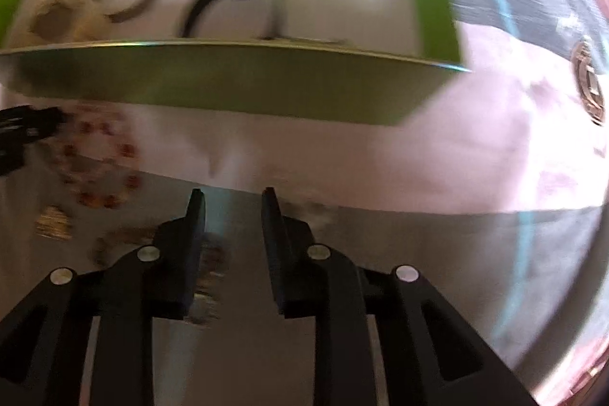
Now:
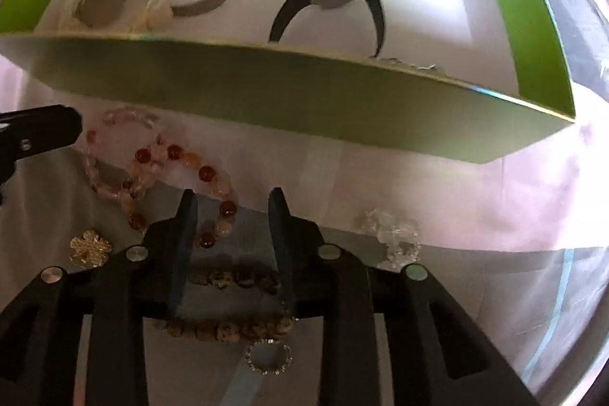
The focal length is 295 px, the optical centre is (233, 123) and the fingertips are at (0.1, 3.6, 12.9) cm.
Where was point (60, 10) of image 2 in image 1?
[22, 27]
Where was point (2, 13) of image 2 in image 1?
out of view
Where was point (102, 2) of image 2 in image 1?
[54, 17]
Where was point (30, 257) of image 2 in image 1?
[11, 239]
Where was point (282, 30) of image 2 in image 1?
[193, 24]
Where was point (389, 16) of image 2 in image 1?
out of view
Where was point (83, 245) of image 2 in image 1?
[45, 218]
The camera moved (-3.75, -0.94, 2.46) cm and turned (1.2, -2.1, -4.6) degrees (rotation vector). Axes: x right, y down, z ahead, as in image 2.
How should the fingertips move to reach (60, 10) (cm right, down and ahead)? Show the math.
Match in image 1: (22, 27)
Lens distortion: too large to triangulate
Depth ≈ 16.2 cm
Right of the camera ≈ -11.6 cm
Down from the camera ≈ -7.6 cm
From the fingertips = (right, down, depth) - fingertips = (-11.6, -7.6, 16.2) - (0.1, 3.6, 12.9) = (-11.7, -11.2, 3.3) cm
Would the fingertips close on that exact spot? no
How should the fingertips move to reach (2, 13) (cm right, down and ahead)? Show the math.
Match in image 1: out of view, so can't triangulate
Depth ≈ 12.0 cm
Right of the camera ≈ -13.1 cm
Down from the camera ≈ -6.3 cm
From the fingertips = (right, down, depth) - fingertips = (-13.1, -6.3, 12.0) - (0.1, 3.6, 12.9) = (-13.2, -9.9, -0.9) cm
Would the fingertips close on that exact spot? no
